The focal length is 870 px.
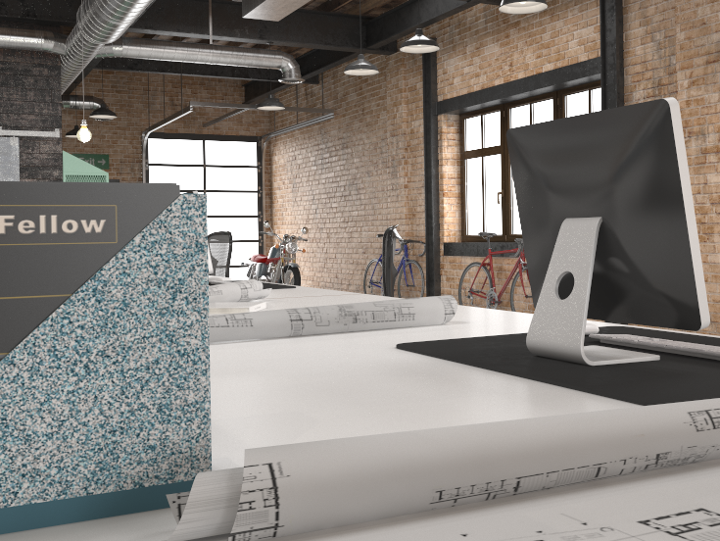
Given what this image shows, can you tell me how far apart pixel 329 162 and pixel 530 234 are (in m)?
12.5

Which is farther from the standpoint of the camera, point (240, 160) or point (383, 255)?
point (240, 160)

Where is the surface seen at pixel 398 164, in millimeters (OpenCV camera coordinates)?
(532, -1479, 12007)

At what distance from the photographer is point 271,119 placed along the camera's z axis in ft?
54.5

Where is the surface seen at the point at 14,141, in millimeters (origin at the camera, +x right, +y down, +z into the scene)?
(-4007, -1496, 10109)

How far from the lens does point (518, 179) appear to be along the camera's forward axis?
1897mm

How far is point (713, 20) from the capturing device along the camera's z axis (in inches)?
277

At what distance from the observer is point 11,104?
10.1 m

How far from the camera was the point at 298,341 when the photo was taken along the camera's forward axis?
2.14 meters

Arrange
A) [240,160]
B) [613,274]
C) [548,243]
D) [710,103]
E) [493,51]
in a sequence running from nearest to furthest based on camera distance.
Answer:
[613,274]
[548,243]
[710,103]
[493,51]
[240,160]

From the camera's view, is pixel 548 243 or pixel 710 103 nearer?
pixel 548 243

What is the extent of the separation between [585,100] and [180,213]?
28.5ft

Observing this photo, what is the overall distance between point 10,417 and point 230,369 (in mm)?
926

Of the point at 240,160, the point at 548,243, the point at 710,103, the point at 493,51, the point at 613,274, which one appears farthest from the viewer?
the point at 240,160

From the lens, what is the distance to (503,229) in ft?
33.9

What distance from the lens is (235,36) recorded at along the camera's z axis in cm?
1093

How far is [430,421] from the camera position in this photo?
120cm

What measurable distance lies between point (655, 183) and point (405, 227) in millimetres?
10375

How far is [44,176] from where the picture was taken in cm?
1029

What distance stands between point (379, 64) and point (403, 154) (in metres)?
1.58

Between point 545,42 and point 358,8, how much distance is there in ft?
12.0

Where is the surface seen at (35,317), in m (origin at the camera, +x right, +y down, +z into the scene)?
(-0.29, 0.04, 0.79)
